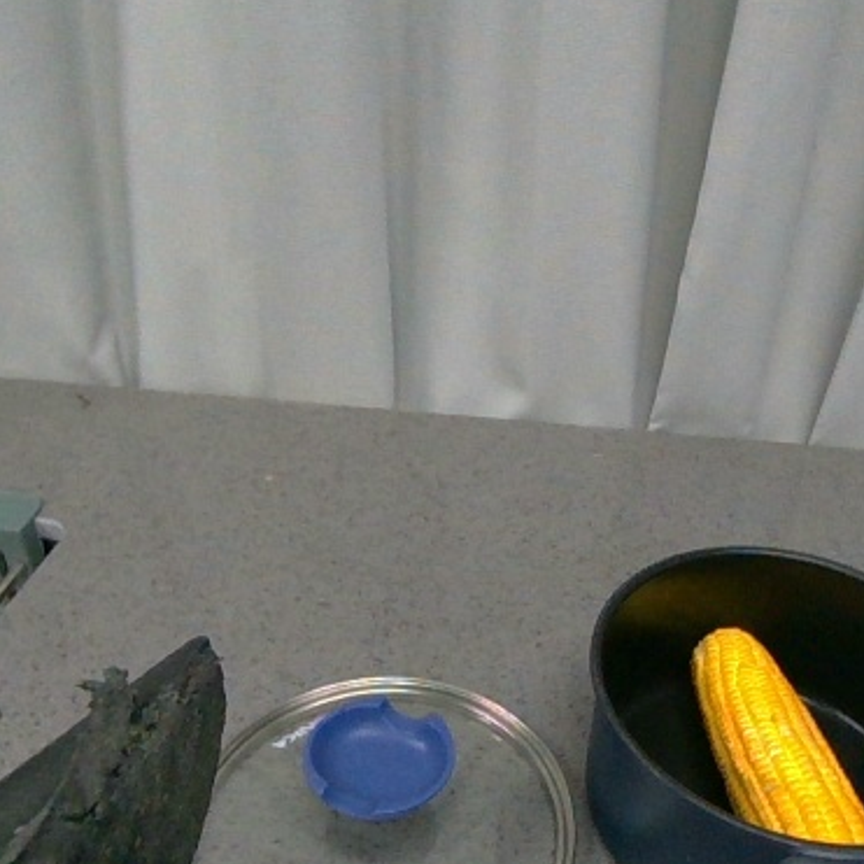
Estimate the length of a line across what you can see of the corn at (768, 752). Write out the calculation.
Physical size ≈ 4.5 cm
Edge pixels: (726, 777), (817, 725)
Size in pixels = √((817 - 726)² + (777 - 725)²) = 105 px
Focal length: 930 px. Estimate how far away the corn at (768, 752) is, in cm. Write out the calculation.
Depth = focal length · physical size / size in pixels = 930 · 4.5 / 105 = 39.9 cm
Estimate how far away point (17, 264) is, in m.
0.68
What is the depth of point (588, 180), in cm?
60.8
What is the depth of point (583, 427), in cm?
71.7
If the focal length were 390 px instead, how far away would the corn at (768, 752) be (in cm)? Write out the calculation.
Depth = focal length · physical size / size in pixels = 390 · 4.5 / 105 = 16.7 cm
